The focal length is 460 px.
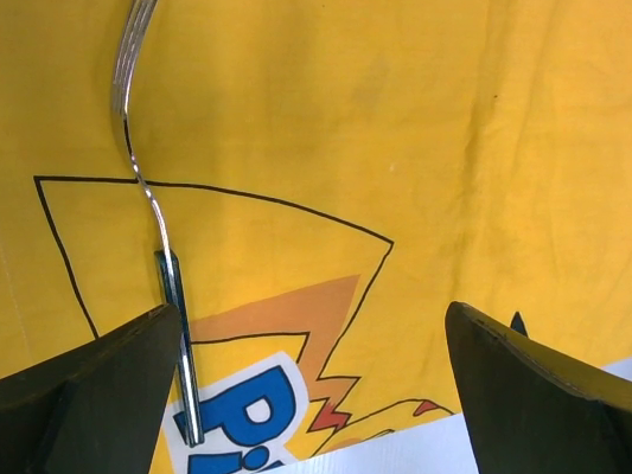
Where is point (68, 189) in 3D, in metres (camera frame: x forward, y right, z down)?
(0.182, -0.099, -0.019)

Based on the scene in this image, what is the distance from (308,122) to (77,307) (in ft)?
0.43

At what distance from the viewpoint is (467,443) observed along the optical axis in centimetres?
36.4

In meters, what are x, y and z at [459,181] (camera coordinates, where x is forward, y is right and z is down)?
(0.259, 0.079, -0.030)

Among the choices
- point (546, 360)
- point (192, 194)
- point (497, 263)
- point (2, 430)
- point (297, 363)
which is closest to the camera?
point (2, 430)

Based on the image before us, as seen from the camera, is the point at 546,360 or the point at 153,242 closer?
the point at 546,360

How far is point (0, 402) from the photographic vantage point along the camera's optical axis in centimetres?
7.1

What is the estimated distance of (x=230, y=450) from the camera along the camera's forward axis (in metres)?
0.27

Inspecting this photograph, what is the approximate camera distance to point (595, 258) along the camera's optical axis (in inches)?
13.19

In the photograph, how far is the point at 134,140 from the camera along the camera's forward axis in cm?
18.6

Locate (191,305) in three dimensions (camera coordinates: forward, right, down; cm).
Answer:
(22.2, -6.0, 3.3)

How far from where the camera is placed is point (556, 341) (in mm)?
356

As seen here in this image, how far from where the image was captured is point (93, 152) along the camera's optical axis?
18.1 cm

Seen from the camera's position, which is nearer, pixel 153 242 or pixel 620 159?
pixel 153 242

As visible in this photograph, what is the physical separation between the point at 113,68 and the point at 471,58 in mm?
166

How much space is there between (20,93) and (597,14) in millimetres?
280

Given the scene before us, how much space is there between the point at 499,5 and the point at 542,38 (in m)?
0.04

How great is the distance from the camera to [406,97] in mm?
227

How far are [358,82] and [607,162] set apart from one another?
0.19 m

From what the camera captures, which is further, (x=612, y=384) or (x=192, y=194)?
(x=192, y=194)

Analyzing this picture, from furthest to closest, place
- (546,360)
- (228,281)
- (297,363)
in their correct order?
1. (297,363)
2. (228,281)
3. (546,360)

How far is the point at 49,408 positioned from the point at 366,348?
0.22 m

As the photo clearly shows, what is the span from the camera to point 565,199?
0.30 metres
